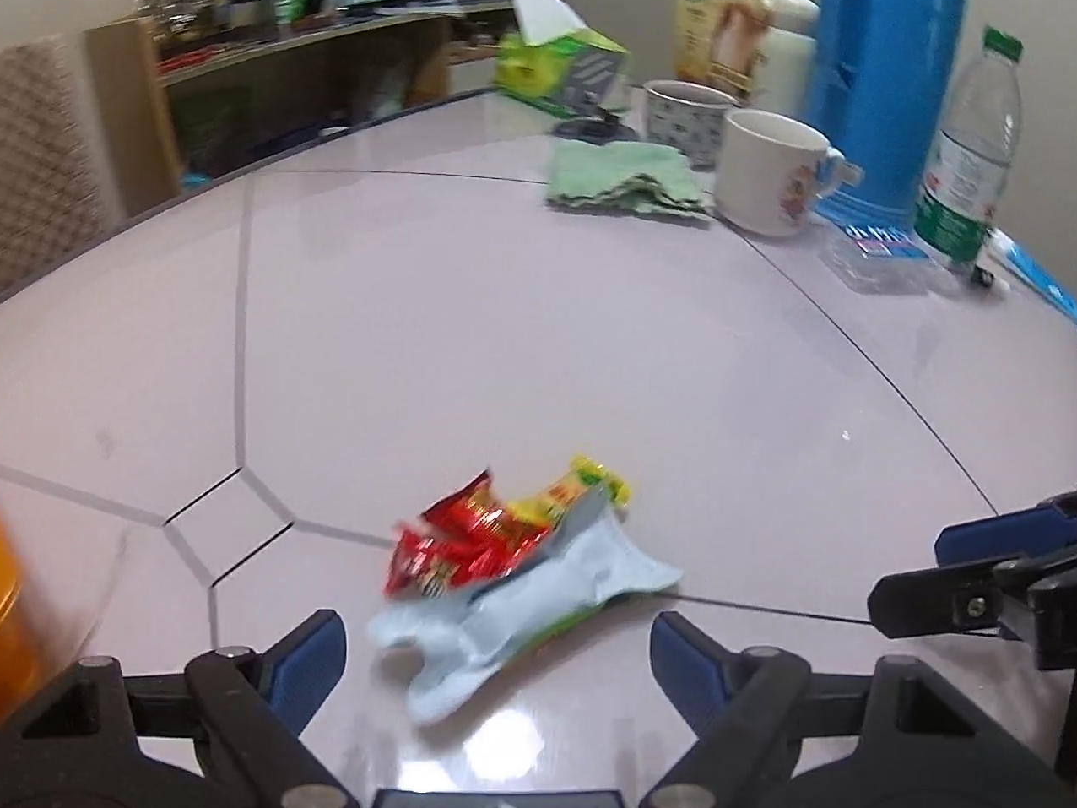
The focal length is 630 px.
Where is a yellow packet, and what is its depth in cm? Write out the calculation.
Position in the image: (541, 510)
Edges: (506, 507), (618, 476)
Apparent span = √((618 − 506)² + (507 − 476)²) = 116 px
Real span ≈ 5.0 cm
Depth = focal length × real span ÷ apparent span = 630 × 5.0 ÷ 116 = 27.2 cm
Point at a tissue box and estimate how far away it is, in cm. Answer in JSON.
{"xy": [565, 76], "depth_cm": 54.8}
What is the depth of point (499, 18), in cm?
117.1
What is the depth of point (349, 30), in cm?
89.2
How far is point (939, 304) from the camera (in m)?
0.404
